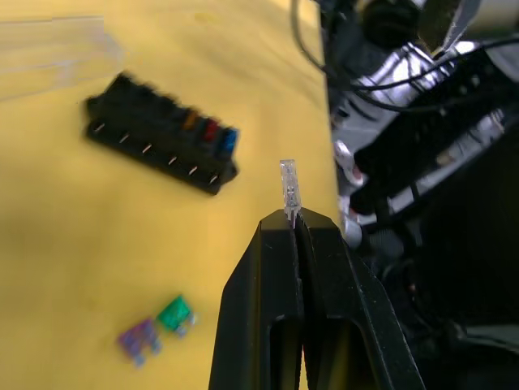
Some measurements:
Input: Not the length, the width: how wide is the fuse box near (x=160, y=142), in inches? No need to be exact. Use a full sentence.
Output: A grasp on the fuse box near (x=160, y=142) requires a jaw opening of about 2 inches.
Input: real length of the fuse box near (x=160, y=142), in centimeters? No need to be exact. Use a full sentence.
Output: The longest visible dimension of the fuse box near (x=160, y=142) is 10 centimeters.
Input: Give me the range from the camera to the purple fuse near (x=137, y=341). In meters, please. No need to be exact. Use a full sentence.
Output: The purple fuse near (x=137, y=341) has a depth from the camera of 0.15 meters.
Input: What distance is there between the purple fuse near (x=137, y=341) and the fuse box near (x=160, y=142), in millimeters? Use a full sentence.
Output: The actual distance between the purple fuse near (x=137, y=341) and the fuse box near (x=160, y=142) is close to 112 millimeters.
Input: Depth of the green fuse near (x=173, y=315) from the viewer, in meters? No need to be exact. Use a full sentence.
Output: Measured from the camera, the green fuse near (x=173, y=315) is 0.16 meters away.
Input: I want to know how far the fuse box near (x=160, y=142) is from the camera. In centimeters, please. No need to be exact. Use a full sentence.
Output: Along the camera's viewing axis, the fuse box near (x=160, y=142) is 20 centimeters out.
